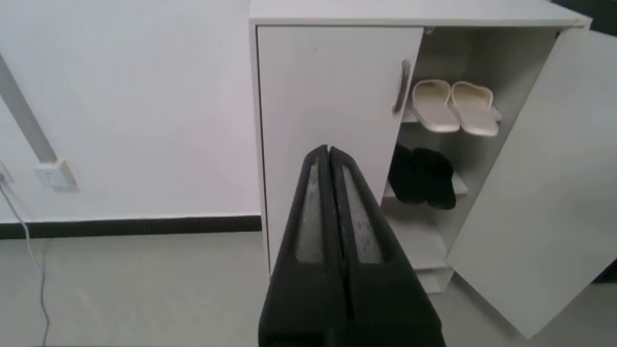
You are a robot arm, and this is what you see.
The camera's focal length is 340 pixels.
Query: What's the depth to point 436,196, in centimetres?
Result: 77.8 cm
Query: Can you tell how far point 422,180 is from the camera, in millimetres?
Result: 810 mm
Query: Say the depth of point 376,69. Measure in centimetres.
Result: 50.9 cm
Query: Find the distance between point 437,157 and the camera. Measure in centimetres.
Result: 84.6 cm
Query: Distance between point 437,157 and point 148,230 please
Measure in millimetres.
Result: 865 mm
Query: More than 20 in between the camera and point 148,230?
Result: Yes
